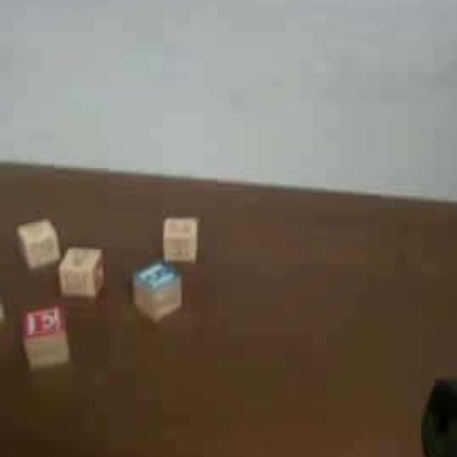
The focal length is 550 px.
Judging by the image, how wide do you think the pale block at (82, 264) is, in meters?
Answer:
0.036 m
